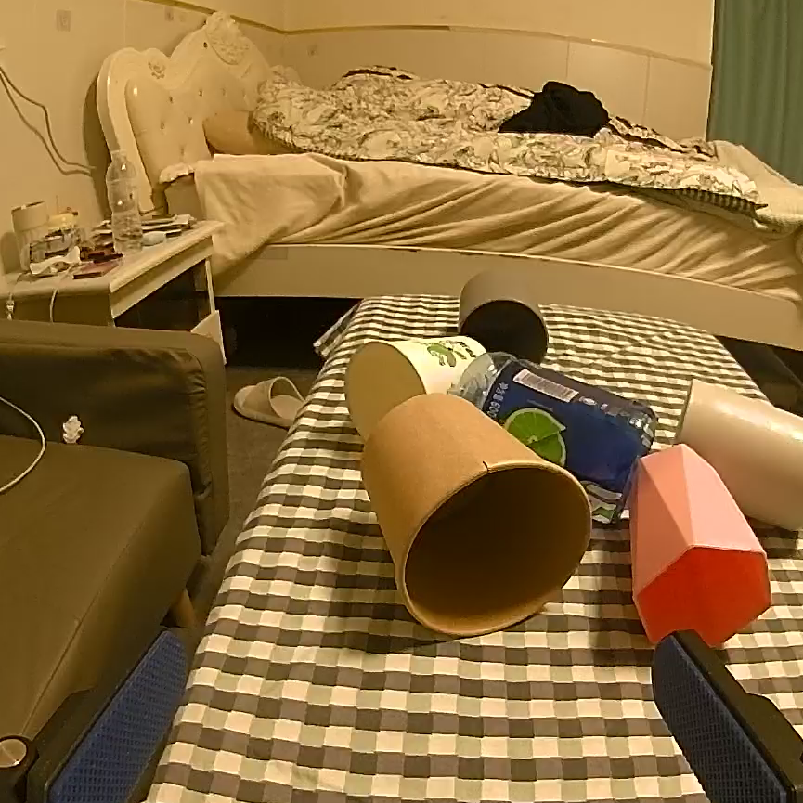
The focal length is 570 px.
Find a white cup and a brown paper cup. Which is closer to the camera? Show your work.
White cup: at (389, 373), depth ≈ 32.6 cm
Brown paper cup: at (486, 528), depth ≈ 28.1 cm
Comparison: 28.1 < 32.6
Closer: brown paper cup
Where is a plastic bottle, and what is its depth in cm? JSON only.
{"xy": [125, 222], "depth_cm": 92.8}
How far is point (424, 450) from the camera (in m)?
0.23
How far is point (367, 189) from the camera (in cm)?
121.8
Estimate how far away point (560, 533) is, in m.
0.25
